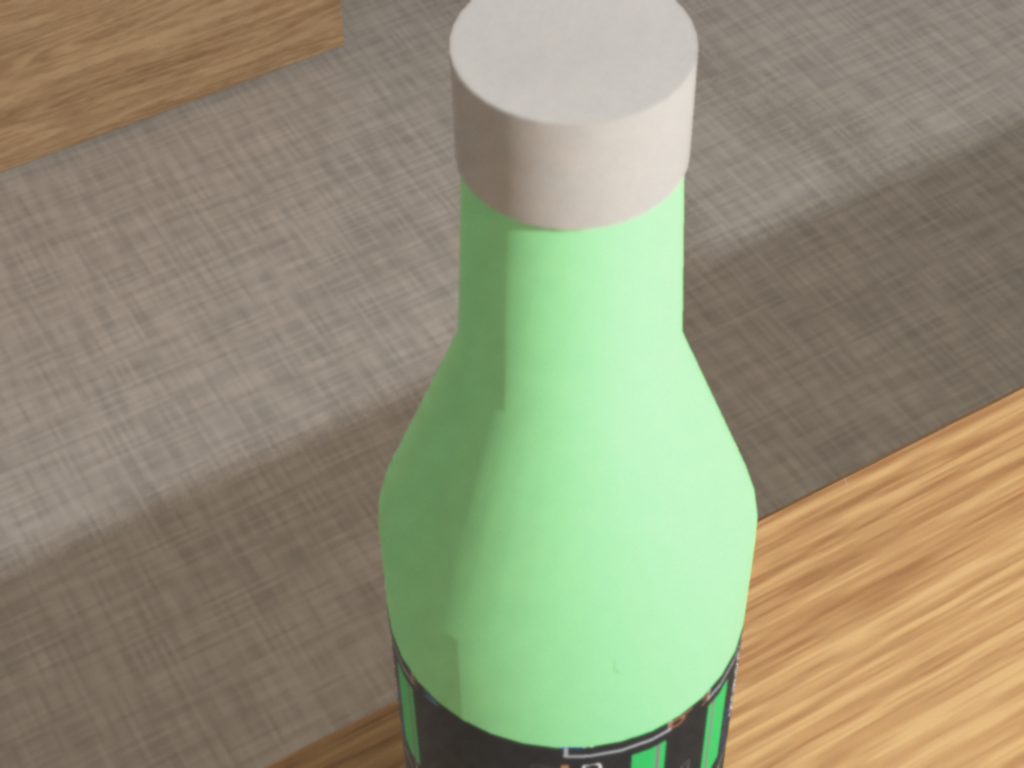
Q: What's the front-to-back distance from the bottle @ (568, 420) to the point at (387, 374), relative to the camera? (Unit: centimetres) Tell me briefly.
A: Roughly 105.7 cm farther from the camera.
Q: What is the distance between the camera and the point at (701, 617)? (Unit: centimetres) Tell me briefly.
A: 28.0 cm or so.
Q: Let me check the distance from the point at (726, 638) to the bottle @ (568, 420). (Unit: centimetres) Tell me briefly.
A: It comes to 5.9 cm.
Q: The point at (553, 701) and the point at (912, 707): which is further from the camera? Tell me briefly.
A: The point at (912, 707) lies farther out.
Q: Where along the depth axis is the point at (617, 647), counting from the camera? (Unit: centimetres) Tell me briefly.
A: I'd estimate 27.5 cm.
